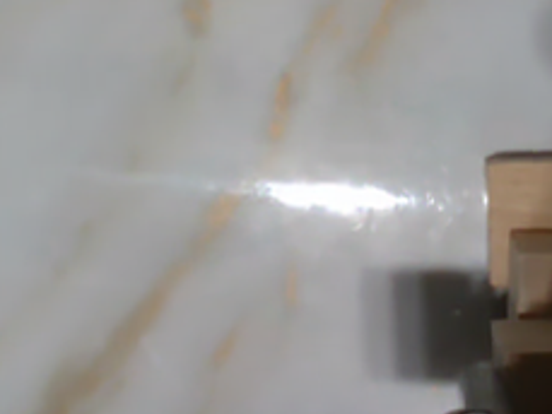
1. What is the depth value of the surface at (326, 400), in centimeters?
29.1 centimeters
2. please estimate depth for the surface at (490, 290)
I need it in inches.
11.1 inches
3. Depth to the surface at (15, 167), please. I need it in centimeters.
30.0 centimeters
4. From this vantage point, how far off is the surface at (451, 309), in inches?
11.2 inches
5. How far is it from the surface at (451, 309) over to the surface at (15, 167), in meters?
0.122 meters
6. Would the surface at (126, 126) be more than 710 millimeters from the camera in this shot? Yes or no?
no
